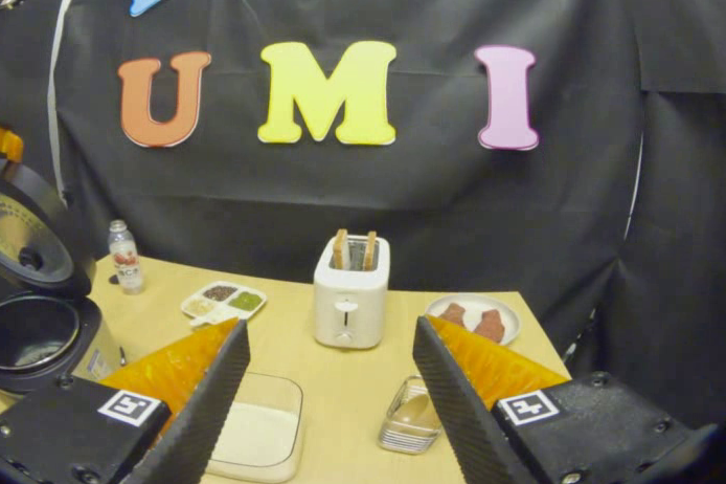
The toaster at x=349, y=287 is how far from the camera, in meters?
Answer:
0.518 m
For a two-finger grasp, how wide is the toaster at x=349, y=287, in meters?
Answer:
0.116 m
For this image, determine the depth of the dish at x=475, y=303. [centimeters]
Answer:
66.4 cm
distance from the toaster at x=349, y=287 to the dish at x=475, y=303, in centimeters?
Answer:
34.4 cm
